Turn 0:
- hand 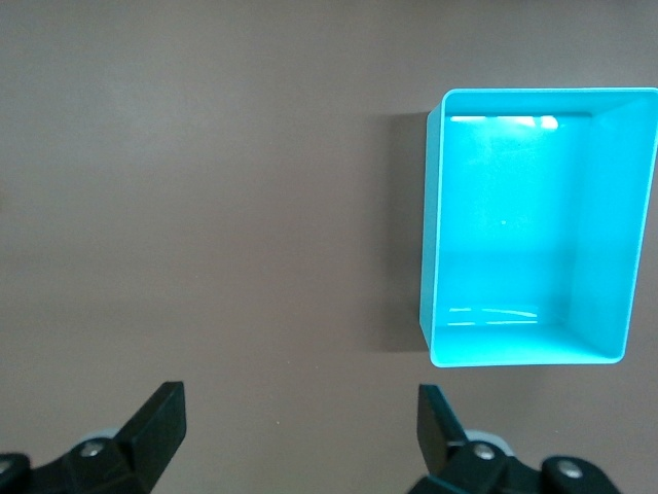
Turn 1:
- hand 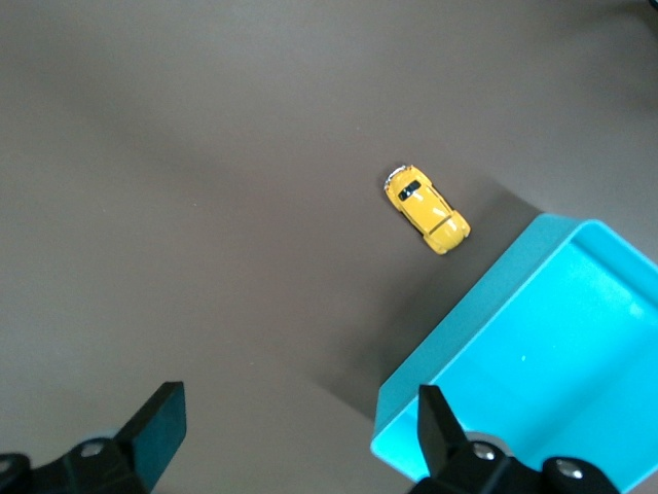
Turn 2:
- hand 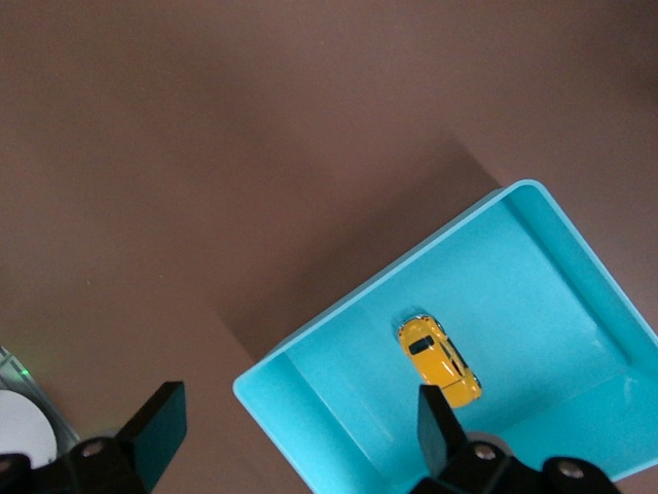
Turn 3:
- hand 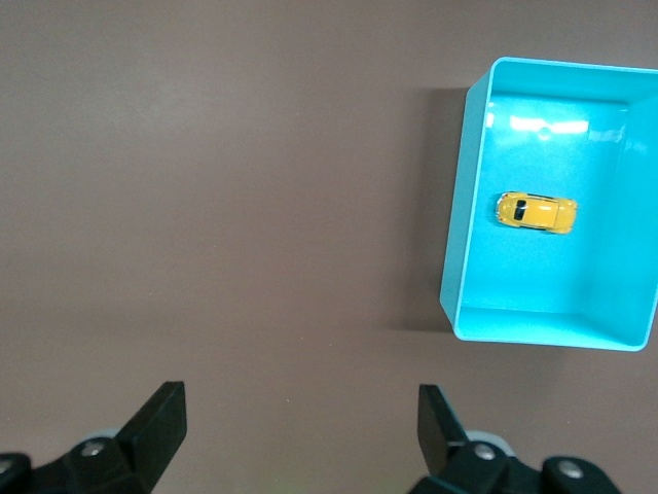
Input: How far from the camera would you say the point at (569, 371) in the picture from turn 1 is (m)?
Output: 0.487
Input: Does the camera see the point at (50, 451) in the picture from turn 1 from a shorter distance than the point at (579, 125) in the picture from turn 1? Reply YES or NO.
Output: NO
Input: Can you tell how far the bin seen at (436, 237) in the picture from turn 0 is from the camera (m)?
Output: 0.460
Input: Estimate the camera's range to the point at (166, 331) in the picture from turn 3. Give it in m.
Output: 0.578
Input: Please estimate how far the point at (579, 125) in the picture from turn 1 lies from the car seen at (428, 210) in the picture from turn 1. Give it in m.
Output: 0.183
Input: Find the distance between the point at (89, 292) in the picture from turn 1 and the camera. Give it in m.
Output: 0.520
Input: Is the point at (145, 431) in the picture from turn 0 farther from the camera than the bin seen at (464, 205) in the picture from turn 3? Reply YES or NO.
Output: NO
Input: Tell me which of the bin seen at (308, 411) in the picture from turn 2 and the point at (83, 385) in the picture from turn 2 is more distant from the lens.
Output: point at (83, 385) in the picture from turn 2
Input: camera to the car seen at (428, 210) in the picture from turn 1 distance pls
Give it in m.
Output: 0.425
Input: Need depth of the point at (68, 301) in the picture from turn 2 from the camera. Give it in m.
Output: 0.525
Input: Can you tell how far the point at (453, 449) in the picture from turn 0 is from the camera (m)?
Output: 0.111
